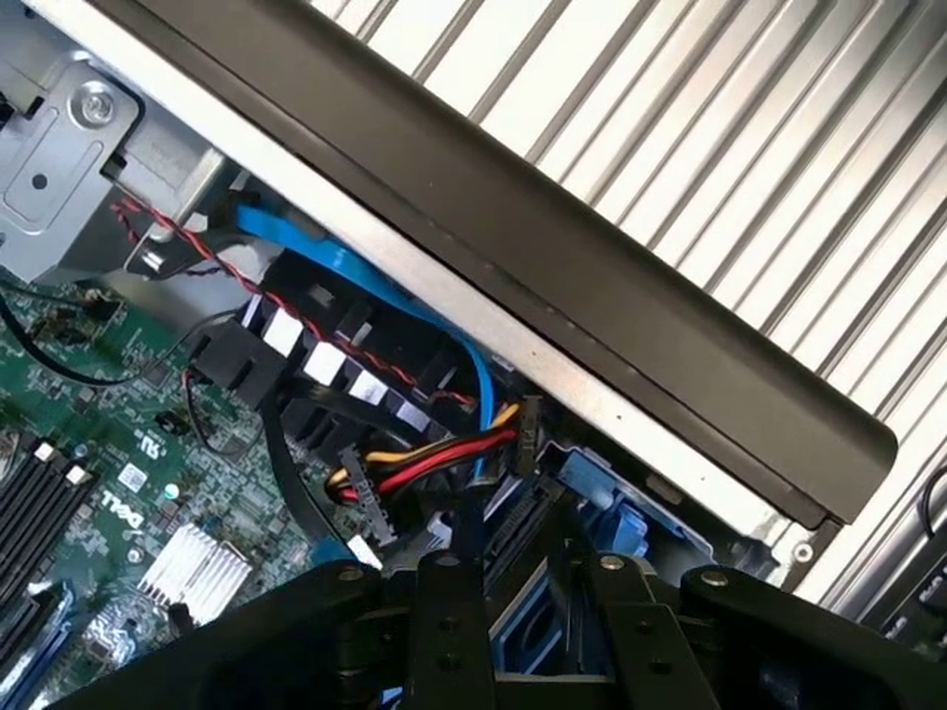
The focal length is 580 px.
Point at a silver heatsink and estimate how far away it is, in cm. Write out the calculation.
Pixel: (199, 573)
Endpoints: (161, 551), (230, 600)
Apparent size = sqrt((230 - 161)^2 + (600 - 551)^2) = 85 px
Actual size ≈ 4.5 cm
Depth = focal length * actual size / apparent size = 580 * 4.5 / 85 = 30.7 cm
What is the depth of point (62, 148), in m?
0.231
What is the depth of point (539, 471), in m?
0.177
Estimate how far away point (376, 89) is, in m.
0.158
